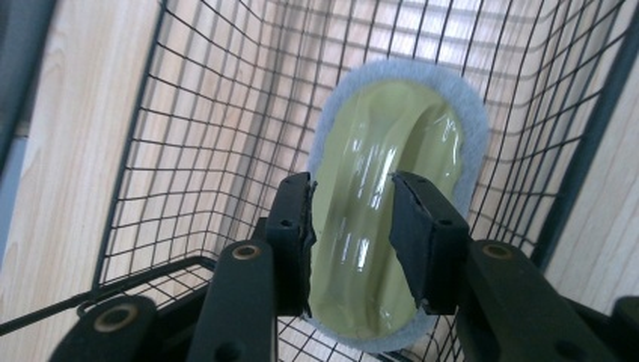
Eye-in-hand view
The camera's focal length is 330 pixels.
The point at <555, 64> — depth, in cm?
14.9

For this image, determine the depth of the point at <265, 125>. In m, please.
0.196

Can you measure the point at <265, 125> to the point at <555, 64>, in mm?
150

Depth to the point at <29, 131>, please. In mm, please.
289

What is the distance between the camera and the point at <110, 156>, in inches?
9.5

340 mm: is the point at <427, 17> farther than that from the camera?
no

